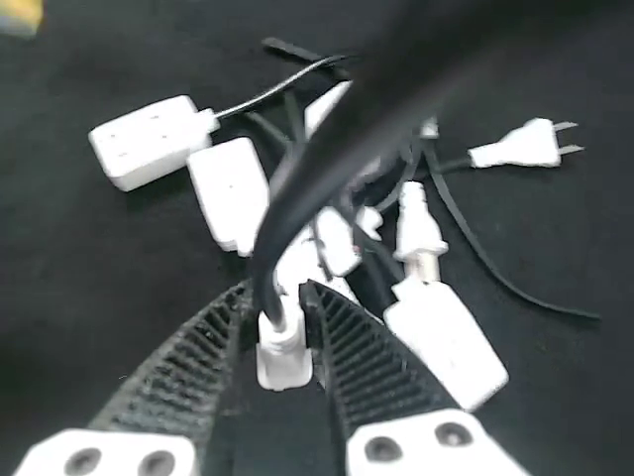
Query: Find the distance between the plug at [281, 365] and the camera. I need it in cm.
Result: 12.4cm from the camera.
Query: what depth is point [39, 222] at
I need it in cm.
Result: I'd estimate 21.7cm.
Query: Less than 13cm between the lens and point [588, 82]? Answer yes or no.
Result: No.
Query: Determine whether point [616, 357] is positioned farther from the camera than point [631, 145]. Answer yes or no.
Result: No.
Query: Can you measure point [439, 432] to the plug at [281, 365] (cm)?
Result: Approximately 5.4cm.
